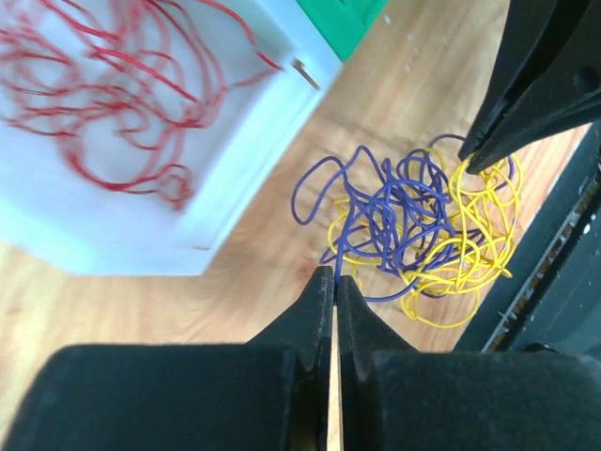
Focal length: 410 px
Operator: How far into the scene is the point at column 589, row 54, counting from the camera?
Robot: Depth: 105 millimeters.
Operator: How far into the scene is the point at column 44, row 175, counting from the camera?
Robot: Depth: 169 millimeters.
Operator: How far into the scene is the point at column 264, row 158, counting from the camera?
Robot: Depth: 185 millimeters.
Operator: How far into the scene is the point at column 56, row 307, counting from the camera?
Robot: Depth: 234 millimeters.
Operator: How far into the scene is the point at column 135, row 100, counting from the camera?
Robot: Depth: 200 millimeters.
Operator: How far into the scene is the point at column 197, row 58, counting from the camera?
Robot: Depth: 198 millimeters.
